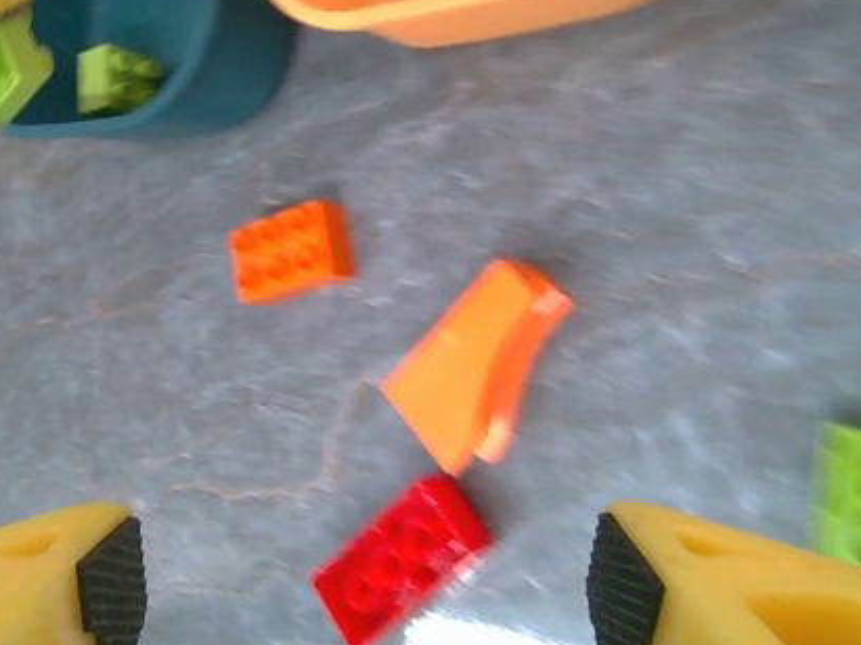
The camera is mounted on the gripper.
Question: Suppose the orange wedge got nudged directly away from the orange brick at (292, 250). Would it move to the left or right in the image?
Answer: right

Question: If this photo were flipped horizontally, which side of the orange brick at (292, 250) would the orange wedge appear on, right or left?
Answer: left

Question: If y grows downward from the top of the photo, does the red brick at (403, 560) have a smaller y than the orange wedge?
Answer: no

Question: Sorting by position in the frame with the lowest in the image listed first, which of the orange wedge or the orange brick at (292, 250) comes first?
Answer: the orange wedge

